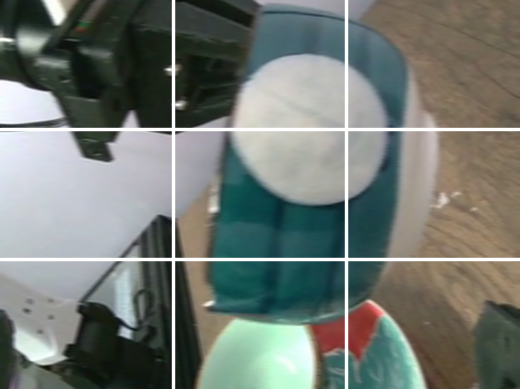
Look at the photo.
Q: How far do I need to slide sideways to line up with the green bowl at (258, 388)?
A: 0.014 meters to the right
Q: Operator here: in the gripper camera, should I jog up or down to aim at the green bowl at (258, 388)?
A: down
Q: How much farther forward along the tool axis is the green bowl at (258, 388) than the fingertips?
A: 0.212 meters
